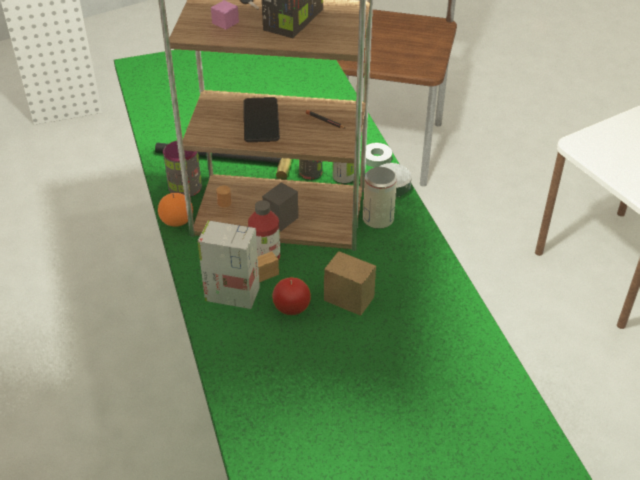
Tell me the distance from the viewpoint to pixel (225, 41). In m, please.
Answer: Close to 1.58 m.
Camera-to-cylinder seen at (224, 196) range in m?
Answer: Maybe 1.92 m.
Estimate depth: pixel (278, 296). In m, please.
Answer: Approximately 1.69 m.
Estimate depth: pixel (292, 203). In m, please.
Answer: 1.87 m.
Check: the can seen at (379, 197) nearer than 3 m to camera? Return a boolean.
Answer: true
Can you tell how far pixel (388, 189) is from the camera in m?
Answer: Roughly 1.83 m from the viewpoint.
